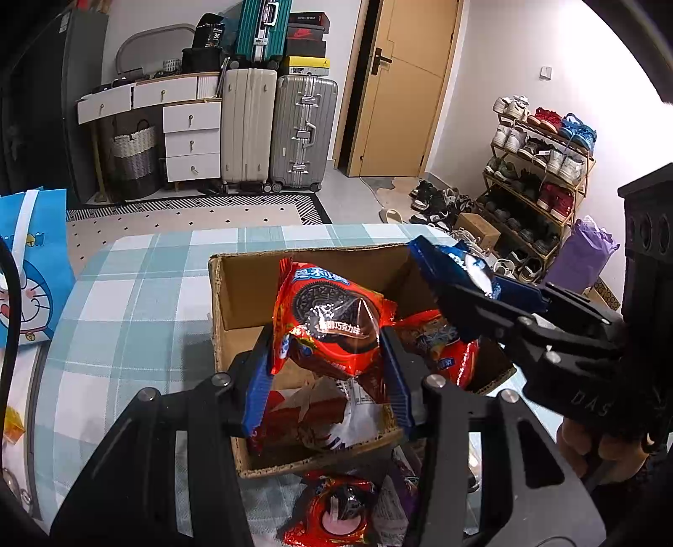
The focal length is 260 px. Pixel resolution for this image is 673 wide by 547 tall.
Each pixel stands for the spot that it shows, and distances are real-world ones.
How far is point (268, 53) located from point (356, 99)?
125.7 centimetres

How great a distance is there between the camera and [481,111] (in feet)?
7.18

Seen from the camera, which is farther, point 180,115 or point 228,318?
point 180,115

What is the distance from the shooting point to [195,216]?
1574mm

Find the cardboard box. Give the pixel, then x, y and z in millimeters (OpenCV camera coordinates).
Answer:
(236,274), at (-99, 10, 261)

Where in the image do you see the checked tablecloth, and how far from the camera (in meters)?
(139, 295), 0.336 meters

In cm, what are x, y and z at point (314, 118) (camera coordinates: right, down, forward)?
(-12.1, -109.7, 172.8)

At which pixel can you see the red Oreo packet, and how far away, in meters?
(332,324), 0.106 meters

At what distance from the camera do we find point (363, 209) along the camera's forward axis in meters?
2.09

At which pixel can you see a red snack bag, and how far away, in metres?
(454, 349), 0.189 metres

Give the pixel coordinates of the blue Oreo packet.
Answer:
(467, 261)

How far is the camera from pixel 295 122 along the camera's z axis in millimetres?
1702

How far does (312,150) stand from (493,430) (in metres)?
2.06

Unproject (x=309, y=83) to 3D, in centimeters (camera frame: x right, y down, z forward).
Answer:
(-15.3, -130.7, 155.1)

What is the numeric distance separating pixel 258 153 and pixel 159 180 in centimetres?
88.8

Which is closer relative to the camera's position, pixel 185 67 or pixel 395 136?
pixel 185 67

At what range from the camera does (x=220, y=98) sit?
1426 mm

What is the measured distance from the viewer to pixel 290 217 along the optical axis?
68.97 inches

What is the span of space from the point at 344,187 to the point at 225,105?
4.392 ft

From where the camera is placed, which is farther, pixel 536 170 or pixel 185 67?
pixel 536 170

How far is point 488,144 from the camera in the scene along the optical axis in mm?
2205

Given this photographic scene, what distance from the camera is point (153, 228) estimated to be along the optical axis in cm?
139.6
